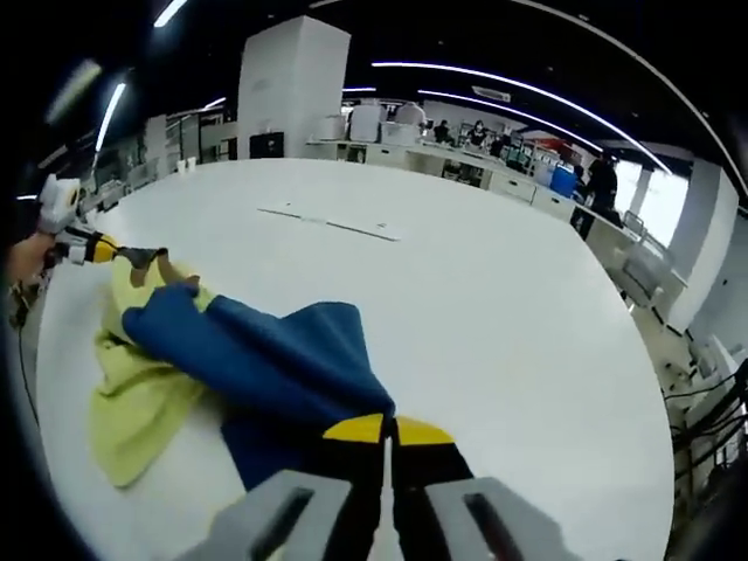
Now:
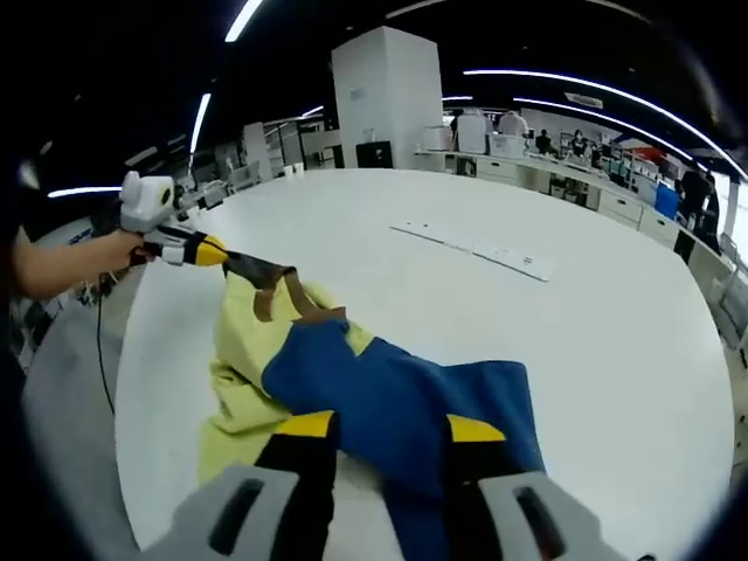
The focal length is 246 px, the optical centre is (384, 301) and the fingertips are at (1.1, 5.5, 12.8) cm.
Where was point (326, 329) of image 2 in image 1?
[178, 290]
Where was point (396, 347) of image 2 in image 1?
[235, 301]
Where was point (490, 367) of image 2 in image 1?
[320, 308]
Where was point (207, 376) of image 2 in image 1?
[92, 348]
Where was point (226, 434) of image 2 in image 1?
[105, 397]
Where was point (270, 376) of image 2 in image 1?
[129, 329]
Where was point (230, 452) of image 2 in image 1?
[109, 413]
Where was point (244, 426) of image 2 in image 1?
[117, 384]
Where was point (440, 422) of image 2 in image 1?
[264, 355]
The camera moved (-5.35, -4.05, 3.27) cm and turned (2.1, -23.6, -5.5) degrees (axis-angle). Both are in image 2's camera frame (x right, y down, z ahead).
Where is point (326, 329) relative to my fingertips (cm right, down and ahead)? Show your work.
Match in image 1: (178, 290)
Lens distortion: too large to triangulate
Estimated depth ≈ 18.5 cm
Right of the camera = (x − centre x) × depth ÷ focal length = (326 − 384) × 18.5 ÷ 246 = -4.4 cm
Down from the camera = (y − centre y) × depth ÷ focal length = (329 − 301) × 18.5 ÷ 246 = 2.1 cm
Offset = (right, down, depth) − fingertips = (-4.4, 2.1, 18.5) − (1.1, 5.5, 12.8) = (-5.5, -3.4, 5.7) cm
Between the fingers? no
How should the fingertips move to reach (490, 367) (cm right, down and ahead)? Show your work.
Match in image 1: (320, 308)
Lens distortion: too large to triangulate
Estimated depth ≈ 18.9 cm
Right of the camera ≈ 8.9 cm
Down from the camera ≈ 5.5 cm
Offset = (right, down, depth) − fingertips = (8.9, 5.5, 18.9) − (1.1, 5.5, 12.8) = (7.8, 0.0, 6.1) cm
Between the fingers? no
